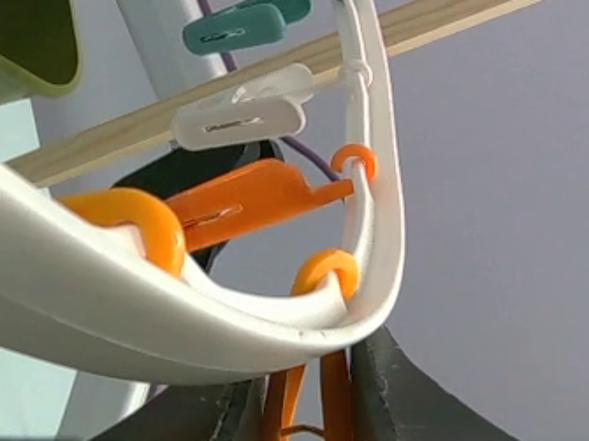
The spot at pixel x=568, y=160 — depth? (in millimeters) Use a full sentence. Along the camera's viewing axis, the spot at pixel x=568, y=160 is 733 millimeters out.
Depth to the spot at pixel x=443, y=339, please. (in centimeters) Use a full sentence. The spot at pixel x=443, y=339 appears at a camera distance of 74.9 centimeters.
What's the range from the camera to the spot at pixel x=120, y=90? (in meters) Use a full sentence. In camera coordinates, the spot at pixel x=120, y=90 has a depth of 0.843 meters.
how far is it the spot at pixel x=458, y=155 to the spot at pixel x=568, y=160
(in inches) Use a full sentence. The direct distance between the spot at pixel x=458, y=155 and the spot at pixel x=568, y=160 works out to 4.7 inches.
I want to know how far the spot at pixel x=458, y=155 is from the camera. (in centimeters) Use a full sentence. Measured from the camera, the spot at pixel x=458, y=155 is 76.3 centimeters away.
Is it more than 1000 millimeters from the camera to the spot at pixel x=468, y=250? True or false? false
